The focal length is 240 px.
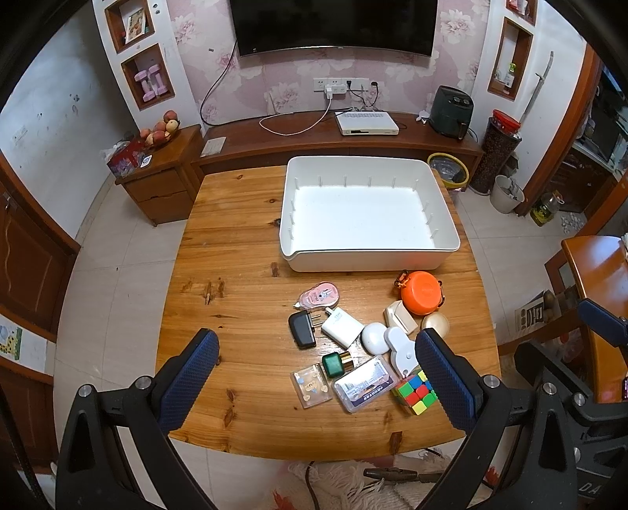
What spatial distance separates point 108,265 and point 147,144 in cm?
86.9

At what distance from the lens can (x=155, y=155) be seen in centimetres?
99.3

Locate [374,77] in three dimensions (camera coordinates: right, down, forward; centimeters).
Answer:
(34.6, -107.2, 106.1)

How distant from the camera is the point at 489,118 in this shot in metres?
0.991

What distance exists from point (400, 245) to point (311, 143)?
2.829ft

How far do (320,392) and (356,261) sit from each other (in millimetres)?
211

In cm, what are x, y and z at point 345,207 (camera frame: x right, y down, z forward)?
(6.4, -11.6, 50.1)

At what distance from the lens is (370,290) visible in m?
0.410

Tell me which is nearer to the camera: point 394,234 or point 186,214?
point 394,234

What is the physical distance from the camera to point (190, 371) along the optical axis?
80mm

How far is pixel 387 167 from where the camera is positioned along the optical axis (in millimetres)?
483

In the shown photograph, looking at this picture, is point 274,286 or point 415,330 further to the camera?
point 274,286

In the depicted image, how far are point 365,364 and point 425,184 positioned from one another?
15.18 inches

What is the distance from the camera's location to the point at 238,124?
1256 mm

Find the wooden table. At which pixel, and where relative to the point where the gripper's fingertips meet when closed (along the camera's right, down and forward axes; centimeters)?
(236, 275), offset (-14.6, -1.1, 30.3)

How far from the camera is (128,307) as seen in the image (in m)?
1.060

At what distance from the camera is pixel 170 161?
94.9cm

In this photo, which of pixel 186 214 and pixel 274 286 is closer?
pixel 274 286
